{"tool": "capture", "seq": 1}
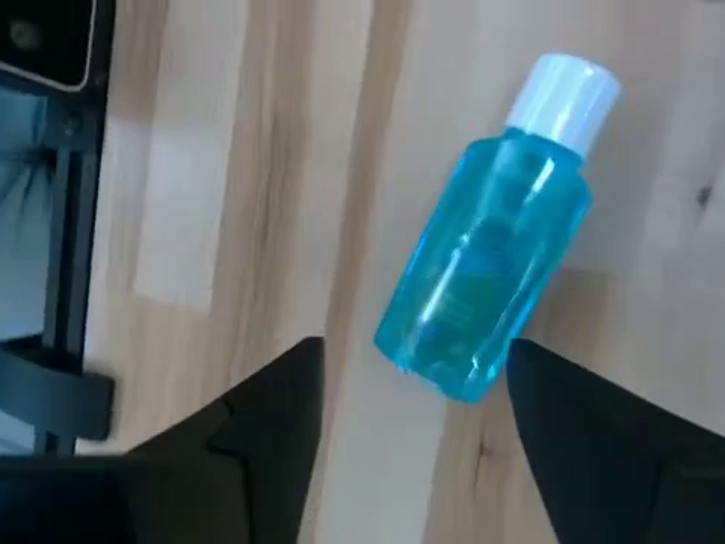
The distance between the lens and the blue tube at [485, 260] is 12.2 centimeters.
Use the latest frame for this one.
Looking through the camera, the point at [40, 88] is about 15.5 centimeters away.
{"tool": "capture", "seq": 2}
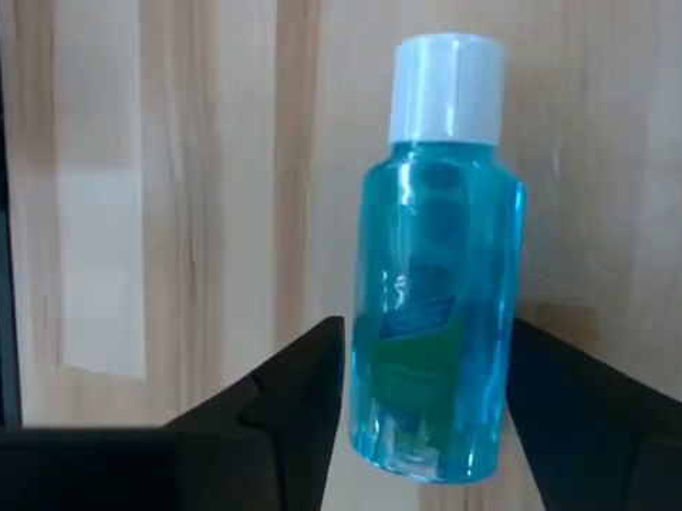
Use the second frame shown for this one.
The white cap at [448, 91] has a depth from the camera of 7.9 centimeters.
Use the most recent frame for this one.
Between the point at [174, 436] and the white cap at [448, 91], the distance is 6.8 centimeters.
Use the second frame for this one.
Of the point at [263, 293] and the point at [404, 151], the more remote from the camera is the point at [263, 293].
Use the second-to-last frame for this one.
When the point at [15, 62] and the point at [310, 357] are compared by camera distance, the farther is the point at [15, 62].
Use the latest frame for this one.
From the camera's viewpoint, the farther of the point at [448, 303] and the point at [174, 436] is the point at [448, 303].
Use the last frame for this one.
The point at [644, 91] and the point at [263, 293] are 9.8 centimeters apart.
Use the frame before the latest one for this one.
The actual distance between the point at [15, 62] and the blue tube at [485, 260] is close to 14.7 centimeters.
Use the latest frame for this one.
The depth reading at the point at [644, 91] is 8.6 centimeters.
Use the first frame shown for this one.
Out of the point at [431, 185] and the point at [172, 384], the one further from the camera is the point at [172, 384].
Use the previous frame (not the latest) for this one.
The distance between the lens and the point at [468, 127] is 14.0 centimeters.
